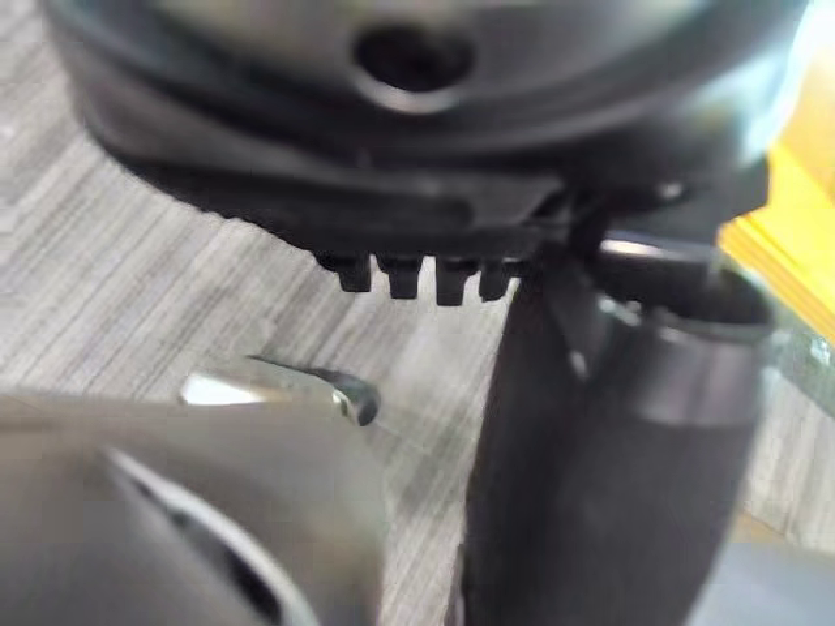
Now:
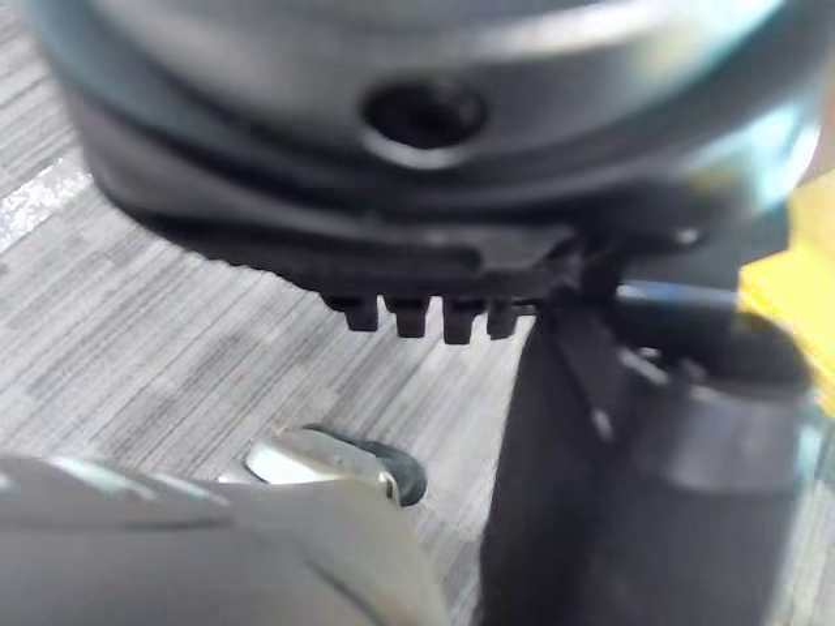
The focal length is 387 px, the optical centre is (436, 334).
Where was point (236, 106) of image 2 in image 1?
moved
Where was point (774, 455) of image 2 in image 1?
moved
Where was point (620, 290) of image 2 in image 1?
moved
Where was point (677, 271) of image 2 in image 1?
moved
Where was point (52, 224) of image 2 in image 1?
out of view
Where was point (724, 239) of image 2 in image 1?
moved
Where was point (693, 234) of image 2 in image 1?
moved
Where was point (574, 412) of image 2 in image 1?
on the gripper
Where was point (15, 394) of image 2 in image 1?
out of view
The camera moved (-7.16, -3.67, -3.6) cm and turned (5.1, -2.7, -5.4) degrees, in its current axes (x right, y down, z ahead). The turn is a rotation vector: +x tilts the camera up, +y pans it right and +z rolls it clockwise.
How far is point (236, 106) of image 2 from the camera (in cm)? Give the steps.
Match in image 1: it moved, so can't triangulate
Depth ≈ 4.5 cm
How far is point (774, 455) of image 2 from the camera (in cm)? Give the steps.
Match in image 1: it moved, so can't triangulate
Depth ≈ 4.0 cm
